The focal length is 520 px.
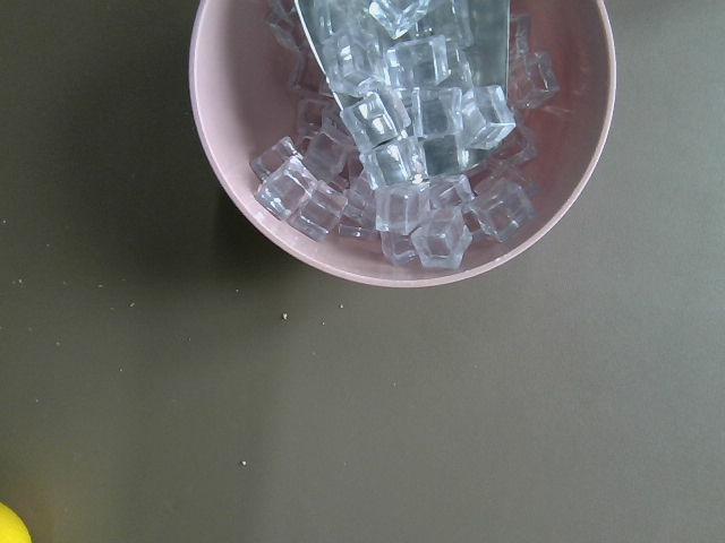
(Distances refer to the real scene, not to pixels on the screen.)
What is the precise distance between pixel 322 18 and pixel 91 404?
0.899 feet

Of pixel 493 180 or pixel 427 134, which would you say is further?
pixel 493 180

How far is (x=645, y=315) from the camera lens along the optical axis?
345 mm

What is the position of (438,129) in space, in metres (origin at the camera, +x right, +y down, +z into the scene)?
(0.036, -0.067, 0.250)

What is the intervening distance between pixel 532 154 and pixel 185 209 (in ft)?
0.71

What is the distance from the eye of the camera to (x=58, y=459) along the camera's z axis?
33.8 cm

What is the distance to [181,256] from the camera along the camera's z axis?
0.34m

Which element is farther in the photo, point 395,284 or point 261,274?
point 261,274

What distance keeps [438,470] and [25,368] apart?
0.28 m

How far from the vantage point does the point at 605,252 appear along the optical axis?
1.127 feet

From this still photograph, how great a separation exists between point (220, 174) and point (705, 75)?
32.0cm

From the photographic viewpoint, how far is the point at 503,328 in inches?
13.50

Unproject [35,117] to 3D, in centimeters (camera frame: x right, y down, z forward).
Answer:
(-21.0, -9.8, 33.4)

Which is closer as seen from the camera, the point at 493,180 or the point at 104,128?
the point at 493,180

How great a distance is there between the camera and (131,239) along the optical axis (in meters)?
0.34

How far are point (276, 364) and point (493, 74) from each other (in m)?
0.21

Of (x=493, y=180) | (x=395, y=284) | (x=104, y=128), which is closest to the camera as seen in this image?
(x=395, y=284)

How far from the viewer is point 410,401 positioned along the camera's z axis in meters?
0.34

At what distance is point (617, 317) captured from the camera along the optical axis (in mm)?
344

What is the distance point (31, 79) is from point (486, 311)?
0.33 m

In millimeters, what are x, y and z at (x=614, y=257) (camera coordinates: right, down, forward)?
(164, -8, 344)

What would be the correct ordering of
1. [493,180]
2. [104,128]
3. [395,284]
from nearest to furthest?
1. [395,284]
2. [493,180]
3. [104,128]

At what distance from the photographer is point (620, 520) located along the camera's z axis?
1.135 feet
